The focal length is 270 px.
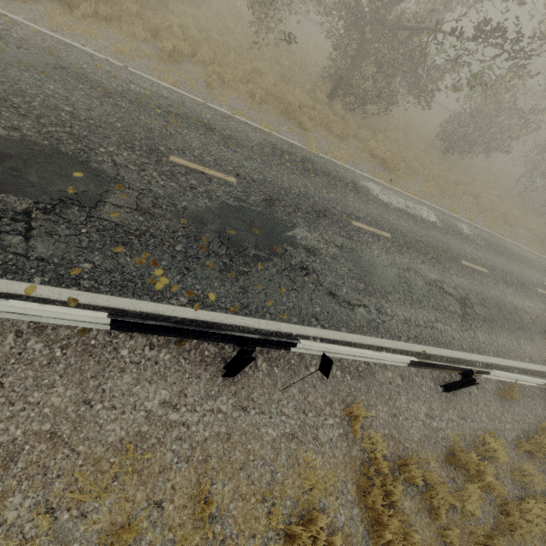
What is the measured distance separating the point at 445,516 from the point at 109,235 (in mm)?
7106

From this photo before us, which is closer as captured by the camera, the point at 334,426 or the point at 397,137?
the point at 334,426

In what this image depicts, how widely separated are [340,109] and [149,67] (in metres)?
9.08

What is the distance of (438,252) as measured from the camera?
30.7 feet

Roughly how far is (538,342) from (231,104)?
1313cm

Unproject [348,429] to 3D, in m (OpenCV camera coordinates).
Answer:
(1.26, 2.61, 4.55)

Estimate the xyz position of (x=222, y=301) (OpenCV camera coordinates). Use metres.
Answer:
(-0.87, 0.49, 4.66)

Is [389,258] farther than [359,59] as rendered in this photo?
No

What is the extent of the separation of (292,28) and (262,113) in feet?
53.9

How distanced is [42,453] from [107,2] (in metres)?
13.7

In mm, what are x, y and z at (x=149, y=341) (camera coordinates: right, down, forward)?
(-1775, 989, 3932)

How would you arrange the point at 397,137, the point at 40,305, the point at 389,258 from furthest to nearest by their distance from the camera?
1. the point at 397,137
2. the point at 389,258
3. the point at 40,305

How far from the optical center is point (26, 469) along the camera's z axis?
9.06 ft

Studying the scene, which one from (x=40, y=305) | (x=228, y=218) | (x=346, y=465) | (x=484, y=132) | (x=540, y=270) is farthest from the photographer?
(x=484, y=132)

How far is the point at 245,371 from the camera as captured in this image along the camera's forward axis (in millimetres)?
4324

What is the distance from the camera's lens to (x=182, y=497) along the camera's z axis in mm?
3164

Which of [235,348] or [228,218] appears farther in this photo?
[228,218]

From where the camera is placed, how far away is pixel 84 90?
606cm

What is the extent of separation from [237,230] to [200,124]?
3849 millimetres

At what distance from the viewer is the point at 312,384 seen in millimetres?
4730

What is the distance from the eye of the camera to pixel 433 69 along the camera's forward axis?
47.6ft

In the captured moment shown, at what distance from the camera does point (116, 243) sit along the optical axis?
437cm

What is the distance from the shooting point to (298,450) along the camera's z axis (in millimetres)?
4016
